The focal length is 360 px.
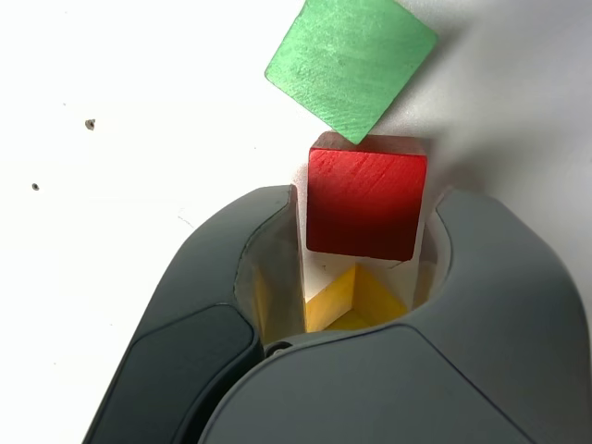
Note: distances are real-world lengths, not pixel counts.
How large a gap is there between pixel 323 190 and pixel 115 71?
0.121m

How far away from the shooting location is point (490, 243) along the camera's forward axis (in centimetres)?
8.0

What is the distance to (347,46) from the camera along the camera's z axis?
115mm

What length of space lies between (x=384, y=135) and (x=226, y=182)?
0.079m

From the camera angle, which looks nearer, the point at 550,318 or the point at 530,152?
the point at 550,318

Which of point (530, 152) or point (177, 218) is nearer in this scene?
point (530, 152)

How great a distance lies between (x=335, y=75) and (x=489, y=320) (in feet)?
0.291

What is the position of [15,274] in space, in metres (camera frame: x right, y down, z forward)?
(-0.183, 0.034, 0.236)

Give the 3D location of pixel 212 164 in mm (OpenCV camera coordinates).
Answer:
(-40, -29, 178)

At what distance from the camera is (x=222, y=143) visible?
0.173 meters

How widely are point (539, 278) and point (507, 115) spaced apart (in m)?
0.098

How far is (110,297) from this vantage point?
226 millimetres

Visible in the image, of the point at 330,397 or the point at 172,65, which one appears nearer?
the point at 330,397

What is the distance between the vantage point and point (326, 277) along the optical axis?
0.617 feet

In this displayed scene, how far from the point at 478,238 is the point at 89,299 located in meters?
0.232

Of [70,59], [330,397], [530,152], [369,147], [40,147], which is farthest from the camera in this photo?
[40,147]

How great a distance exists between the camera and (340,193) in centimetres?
12.4

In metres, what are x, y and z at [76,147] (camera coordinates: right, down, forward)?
(-0.115, -0.040, 0.190)

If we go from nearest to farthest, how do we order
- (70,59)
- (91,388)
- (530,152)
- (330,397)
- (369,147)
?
(330,397) < (369,147) < (530,152) < (70,59) < (91,388)

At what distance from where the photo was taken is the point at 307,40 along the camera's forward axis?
0.381 ft

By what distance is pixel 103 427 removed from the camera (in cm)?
5.8

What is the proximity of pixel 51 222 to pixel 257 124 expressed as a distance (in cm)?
14.3

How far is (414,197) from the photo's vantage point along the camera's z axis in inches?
4.68
